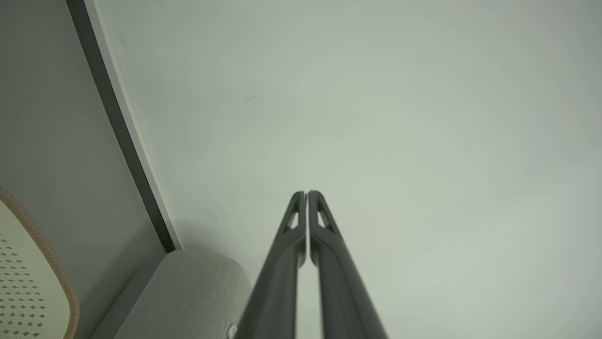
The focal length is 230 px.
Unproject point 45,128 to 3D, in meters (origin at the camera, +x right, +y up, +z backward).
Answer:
(-0.503, 0.101, -0.426)

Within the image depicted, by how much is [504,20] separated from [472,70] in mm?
109

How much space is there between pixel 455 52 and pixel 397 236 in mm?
559

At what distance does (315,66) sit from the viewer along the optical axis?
51.8cm

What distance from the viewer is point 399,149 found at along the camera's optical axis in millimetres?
620

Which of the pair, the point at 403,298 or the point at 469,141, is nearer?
the point at 469,141

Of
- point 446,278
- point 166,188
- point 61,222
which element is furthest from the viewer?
point 446,278

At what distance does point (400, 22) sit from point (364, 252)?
0.69 meters

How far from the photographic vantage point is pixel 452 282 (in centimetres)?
90.2

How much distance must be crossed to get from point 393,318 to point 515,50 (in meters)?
1.09

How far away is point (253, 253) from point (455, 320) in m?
1.01

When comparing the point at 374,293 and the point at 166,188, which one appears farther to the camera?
the point at 374,293

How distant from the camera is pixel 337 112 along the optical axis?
1.878ft

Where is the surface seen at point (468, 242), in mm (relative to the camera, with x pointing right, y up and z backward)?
(589, -221, -785)

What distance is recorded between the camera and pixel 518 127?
570 mm

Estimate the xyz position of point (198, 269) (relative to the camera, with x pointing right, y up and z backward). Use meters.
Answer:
(-0.281, -0.247, -0.627)

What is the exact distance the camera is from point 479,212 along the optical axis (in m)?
0.71

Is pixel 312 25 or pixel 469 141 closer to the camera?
pixel 312 25

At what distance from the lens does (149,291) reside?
0.56 m

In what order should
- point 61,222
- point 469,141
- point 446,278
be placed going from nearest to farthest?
point 61,222
point 469,141
point 446,278

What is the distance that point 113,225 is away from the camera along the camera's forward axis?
0.61 m

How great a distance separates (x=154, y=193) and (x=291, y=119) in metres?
0.48

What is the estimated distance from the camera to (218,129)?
0.60 metres
